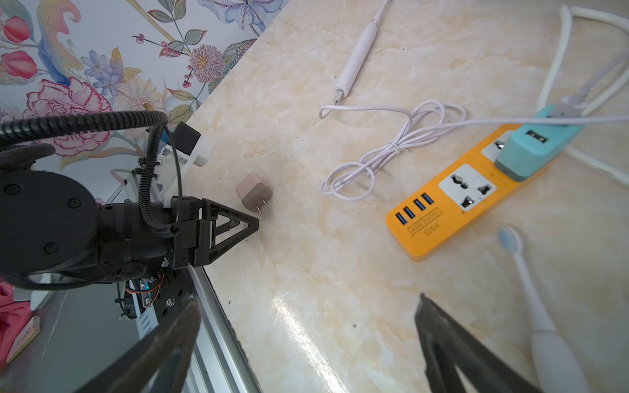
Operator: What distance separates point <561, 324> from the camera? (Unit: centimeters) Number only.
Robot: 17.0
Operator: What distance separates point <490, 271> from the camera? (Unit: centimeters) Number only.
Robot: 19.9
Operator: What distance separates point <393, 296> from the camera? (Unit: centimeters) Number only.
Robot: 22.4
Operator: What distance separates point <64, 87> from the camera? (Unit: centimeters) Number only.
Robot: 43.8
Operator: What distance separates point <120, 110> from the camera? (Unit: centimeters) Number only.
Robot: 50.9
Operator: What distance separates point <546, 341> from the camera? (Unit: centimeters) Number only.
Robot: 16.2
